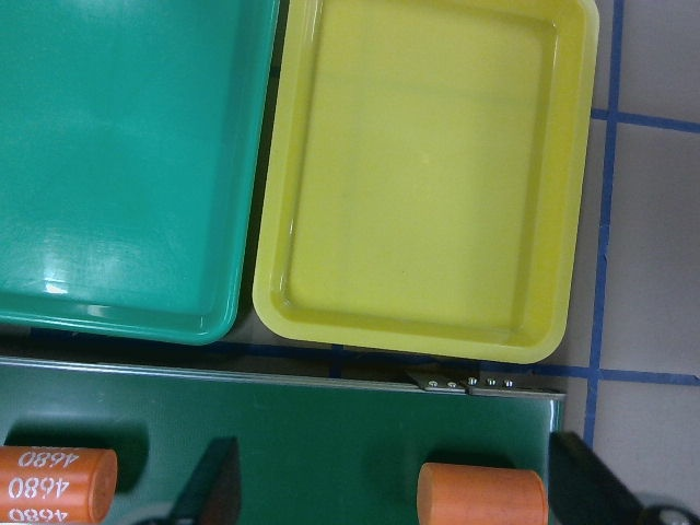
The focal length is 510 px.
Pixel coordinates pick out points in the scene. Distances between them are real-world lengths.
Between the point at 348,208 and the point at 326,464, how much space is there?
20.5 cm

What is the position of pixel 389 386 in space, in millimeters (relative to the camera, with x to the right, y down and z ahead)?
(28, 92, 377)

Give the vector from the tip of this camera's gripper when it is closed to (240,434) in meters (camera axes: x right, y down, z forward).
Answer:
(-0.092, 0.065, 0.203)

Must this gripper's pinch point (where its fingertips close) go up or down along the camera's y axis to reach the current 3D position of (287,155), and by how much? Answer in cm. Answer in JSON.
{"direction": "up", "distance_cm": 14.3}

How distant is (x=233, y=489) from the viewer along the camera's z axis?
13.9cm

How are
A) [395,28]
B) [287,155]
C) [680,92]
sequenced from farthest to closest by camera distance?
[680,92]
[395,28]
[287,155]

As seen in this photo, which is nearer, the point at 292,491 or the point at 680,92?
the point at 292,491

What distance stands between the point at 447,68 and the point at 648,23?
0.658ft

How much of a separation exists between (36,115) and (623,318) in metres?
0.536

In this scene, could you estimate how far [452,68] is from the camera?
1.475 feet

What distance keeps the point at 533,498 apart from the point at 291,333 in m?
0.215

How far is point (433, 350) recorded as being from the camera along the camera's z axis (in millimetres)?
417

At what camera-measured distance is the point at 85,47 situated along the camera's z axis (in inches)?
16.28

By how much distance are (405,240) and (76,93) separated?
297 mm

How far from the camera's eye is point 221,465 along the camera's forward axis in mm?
128

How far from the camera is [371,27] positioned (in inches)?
17.37

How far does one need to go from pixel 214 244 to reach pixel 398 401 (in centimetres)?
19.5

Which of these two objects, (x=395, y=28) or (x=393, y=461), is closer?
(x=393, y=461)

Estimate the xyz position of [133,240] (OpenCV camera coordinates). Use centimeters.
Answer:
(-17.9, -1.8, 41.7)

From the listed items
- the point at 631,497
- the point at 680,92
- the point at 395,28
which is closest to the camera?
the point at 631,497

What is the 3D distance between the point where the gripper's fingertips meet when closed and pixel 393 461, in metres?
0.235

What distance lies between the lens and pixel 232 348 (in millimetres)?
426

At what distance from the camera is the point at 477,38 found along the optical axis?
0.452 m

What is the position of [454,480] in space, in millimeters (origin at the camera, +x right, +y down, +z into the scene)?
(73, 156, 363)

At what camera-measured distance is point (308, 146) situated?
43.3cm

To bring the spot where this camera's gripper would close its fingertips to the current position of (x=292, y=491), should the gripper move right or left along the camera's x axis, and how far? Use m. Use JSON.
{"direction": "left", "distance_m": 0.055}
